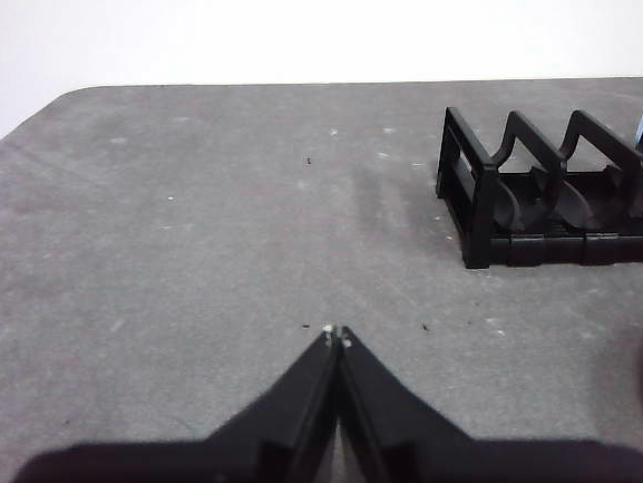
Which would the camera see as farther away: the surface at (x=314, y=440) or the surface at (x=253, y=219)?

surface at (x=253, y=219)

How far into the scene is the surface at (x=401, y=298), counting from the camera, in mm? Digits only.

330

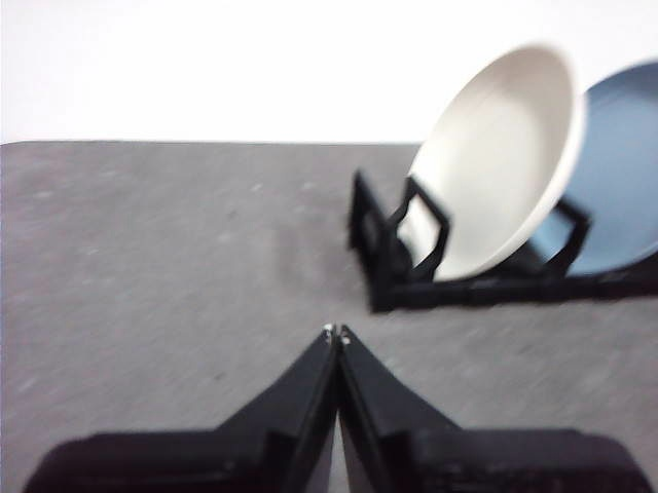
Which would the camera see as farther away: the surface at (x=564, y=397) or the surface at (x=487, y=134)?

surface at (x=487, y=134)

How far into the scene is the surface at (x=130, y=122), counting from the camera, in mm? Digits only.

712

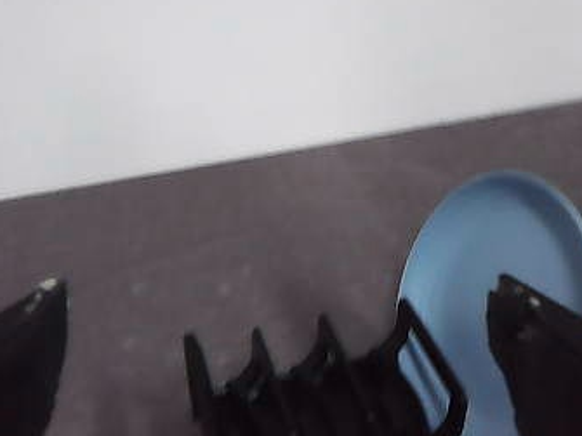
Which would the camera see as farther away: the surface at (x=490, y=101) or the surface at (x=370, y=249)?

surface at (x=490, y=101)

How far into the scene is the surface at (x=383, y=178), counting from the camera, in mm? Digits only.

893

